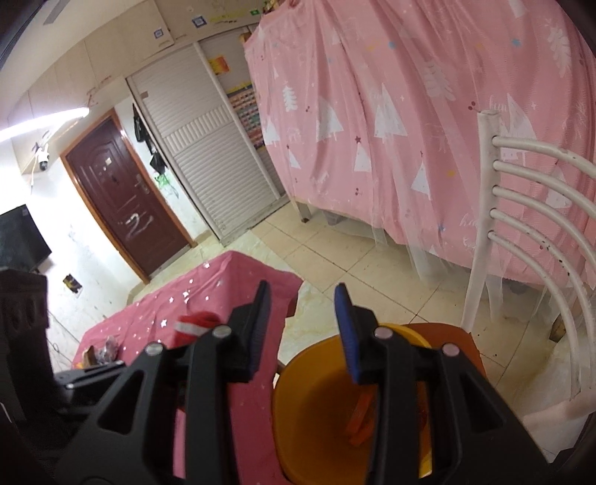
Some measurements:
The photo places the spot at <165, 79> at a depth of 1.5 m.
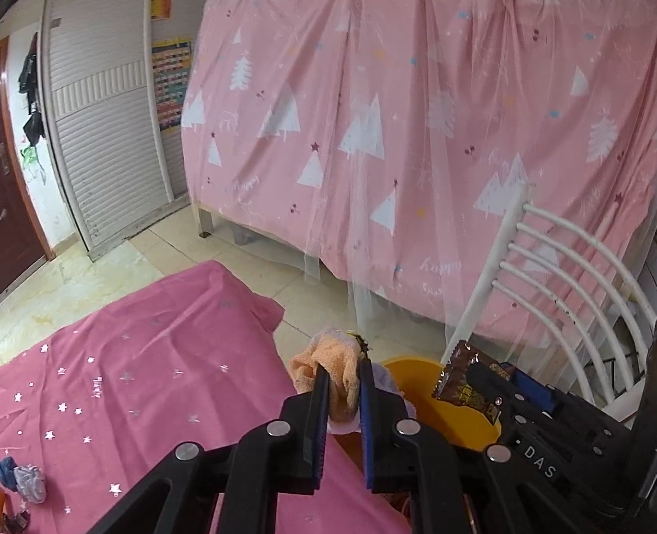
The photo places the spot at <513, 351> at a depth of 0.8 m.
